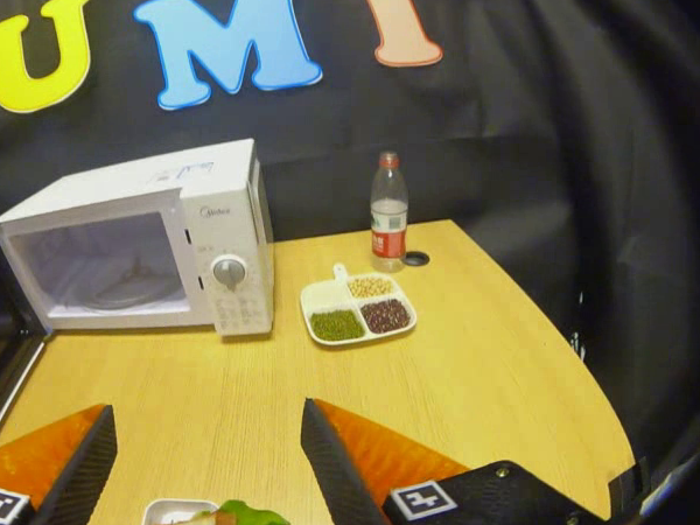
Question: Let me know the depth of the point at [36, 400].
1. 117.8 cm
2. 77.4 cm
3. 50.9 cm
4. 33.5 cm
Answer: 4. 33.5 cm

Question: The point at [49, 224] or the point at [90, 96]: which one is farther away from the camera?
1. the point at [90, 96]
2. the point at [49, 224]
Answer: 1. the point at [90, 96]

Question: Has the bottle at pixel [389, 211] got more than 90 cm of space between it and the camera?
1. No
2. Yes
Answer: 1. No

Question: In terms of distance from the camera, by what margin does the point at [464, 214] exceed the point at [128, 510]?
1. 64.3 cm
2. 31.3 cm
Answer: 1. 64.3 cm

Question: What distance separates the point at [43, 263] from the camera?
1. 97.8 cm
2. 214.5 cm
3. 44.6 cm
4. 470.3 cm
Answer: 3. 44.6 cm

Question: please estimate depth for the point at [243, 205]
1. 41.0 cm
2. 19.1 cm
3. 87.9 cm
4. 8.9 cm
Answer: 1. 41.0 cm

